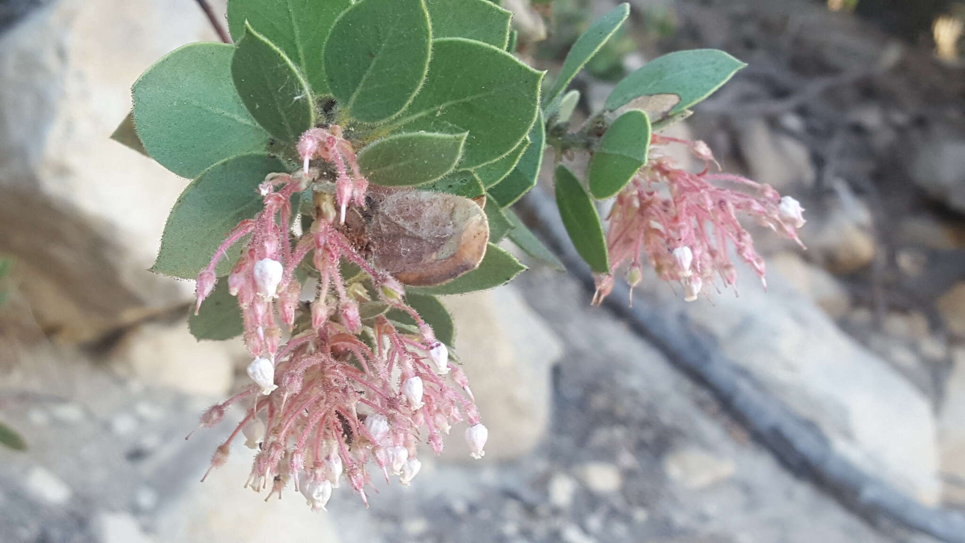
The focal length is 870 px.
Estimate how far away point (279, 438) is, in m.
0.159
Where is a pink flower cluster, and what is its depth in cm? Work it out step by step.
Location: (330, 350)
Opposite edges: (301, 138), (365, 500)
Apparent span = √((365 - 301)² + (500 - 138)²) = 368 px
Physical span ≈ 6.8 cm
Depth = focal length × physical span / apparent span = 870 × 6.8 / 368 = 16.1 cm
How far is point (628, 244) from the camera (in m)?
0.214
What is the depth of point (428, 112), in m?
0.157
